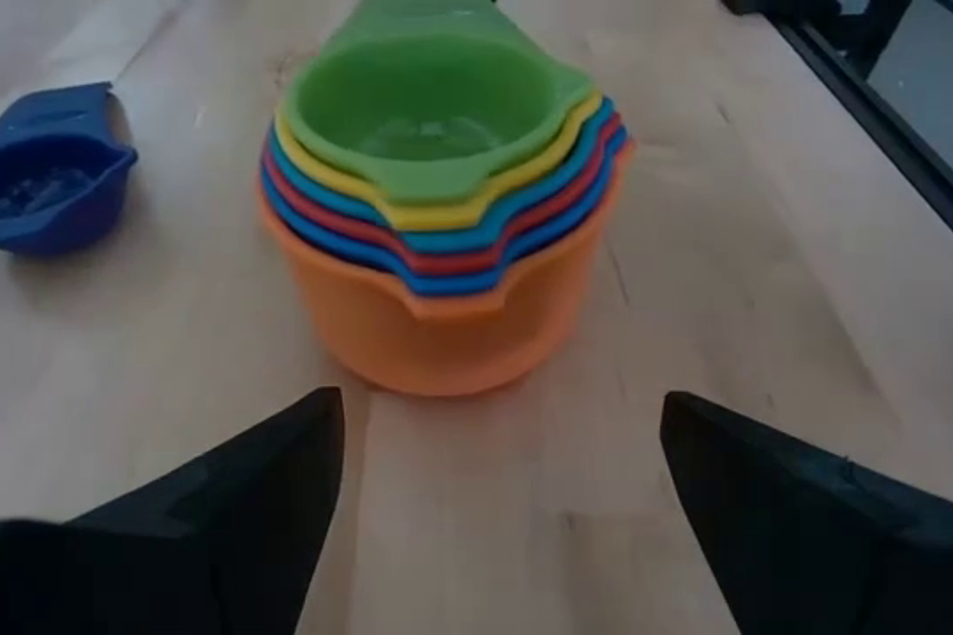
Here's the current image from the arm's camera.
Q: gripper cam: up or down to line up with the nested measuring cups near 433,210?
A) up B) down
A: A
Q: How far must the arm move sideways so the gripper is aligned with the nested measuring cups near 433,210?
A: Left: 1.6 cm
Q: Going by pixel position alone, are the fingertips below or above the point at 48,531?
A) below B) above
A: B
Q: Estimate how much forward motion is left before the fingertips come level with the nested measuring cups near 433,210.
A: 0.5 cm
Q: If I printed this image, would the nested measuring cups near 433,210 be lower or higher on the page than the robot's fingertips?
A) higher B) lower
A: A
